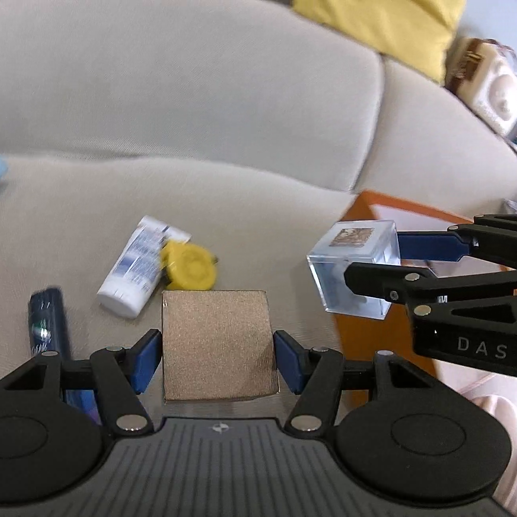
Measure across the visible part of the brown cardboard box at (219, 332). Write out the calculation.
Physical size ≈ 5.2 cm
Opposite edges: (218, 290), (222, 401)
Size in the image = √((222 - 218)² + (401 - 290)²) = 111 px
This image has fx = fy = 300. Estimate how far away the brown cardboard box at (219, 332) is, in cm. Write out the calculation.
Depth = focal length · physical size / size in the image = 300 · 5.2 / 111 = 14.1 cm
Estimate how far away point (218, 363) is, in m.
0.13
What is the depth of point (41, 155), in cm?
35.2
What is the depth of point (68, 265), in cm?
27.1
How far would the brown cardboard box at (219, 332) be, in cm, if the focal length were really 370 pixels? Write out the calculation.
Depth = focal length · physical size / size in the image = 370 · 5.2 / 111 = 17.3 cm
